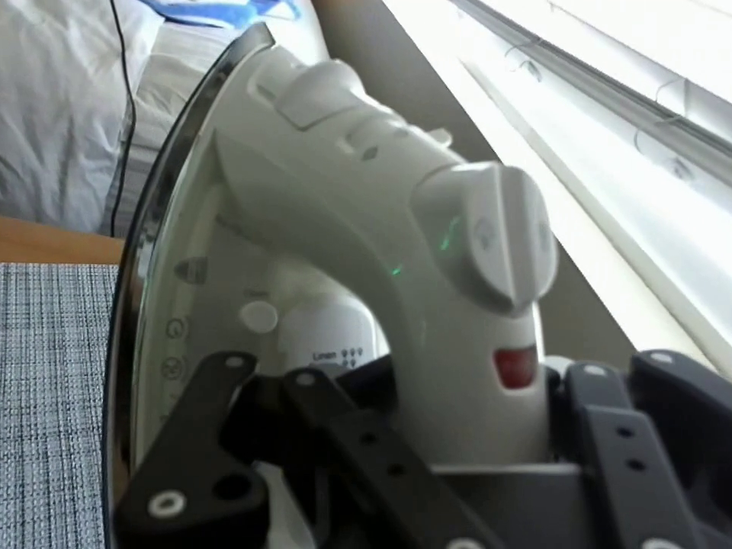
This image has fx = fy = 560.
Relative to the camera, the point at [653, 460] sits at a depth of 93 millimeters.
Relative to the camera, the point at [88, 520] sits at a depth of 270 millimeters.
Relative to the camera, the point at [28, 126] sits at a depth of 619 millimeters.
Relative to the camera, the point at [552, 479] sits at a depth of 98 millimeters.
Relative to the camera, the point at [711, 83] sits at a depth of 416 millimeters.
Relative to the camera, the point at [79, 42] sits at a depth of 657 millimeters.
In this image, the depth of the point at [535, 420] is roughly 126 millimeters.
